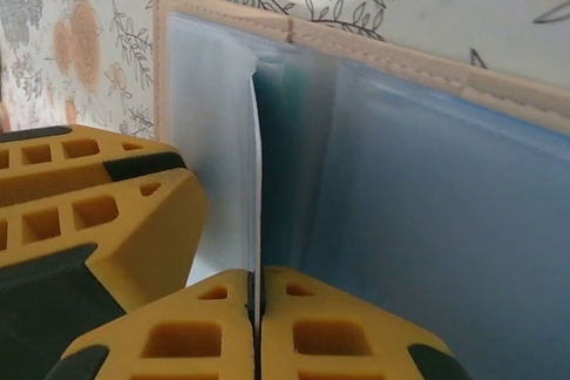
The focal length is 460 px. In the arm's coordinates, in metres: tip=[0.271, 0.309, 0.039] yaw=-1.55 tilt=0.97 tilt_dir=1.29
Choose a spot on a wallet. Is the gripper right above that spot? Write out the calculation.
Wallet: pixel (453, 192)
Going straight down, the gripper lands at: (339, 258)
Gap right in the image ≈ 0.027 m
Gap up in the image ≈ 0.024 m
Image right, in the arm's axes = (cos(yaw), sin(yaw)) = (cos(-1.55), sin(-1.55)) = (0.021, -1.000)
Image up, in the arm's axes = (-sin(yaw), cos(yaw)) = (1.000, 0.021)
Move = gap right × image right + gap up × image up = 0.027 × (0.021, -1.000) + 0.024 × (1.000, 0.021) = (0.025, -0.026) m
Target = tip + move = (0.271, 0.309) + (0.025, -0.026) = (0.296, 0.283) m
Distance to move = √(0.025² + (-0.026)²) = 0.036 m
Lined up (within 0.02 m)? 0.036 ≥ 0.02, so no
